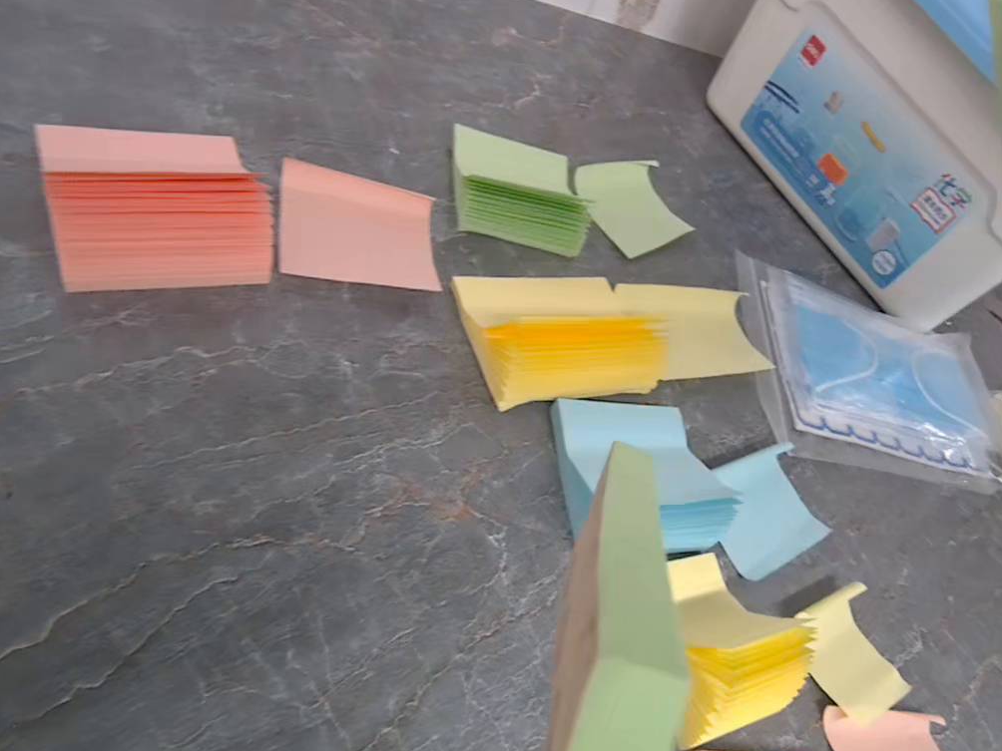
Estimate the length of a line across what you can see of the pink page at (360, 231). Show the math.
Physical span ≈ 5.4 cm
Edges: (355, 281), (367, 179)
Span in the image = √((367 - 355)² + (281 - 179)²) = 103 px
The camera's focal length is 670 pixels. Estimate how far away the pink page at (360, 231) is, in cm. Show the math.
Distance = focal length × physical span / span in the image = 670 × 5.4 / 103 = 35.1 cm
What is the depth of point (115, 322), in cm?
26.7
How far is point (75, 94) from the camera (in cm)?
30.9
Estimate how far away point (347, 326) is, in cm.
31.6
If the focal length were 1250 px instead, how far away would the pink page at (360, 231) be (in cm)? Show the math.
Distance = focal length × physical span / span in the image = 1250 × 5.4 / 103 = 65.5 cm
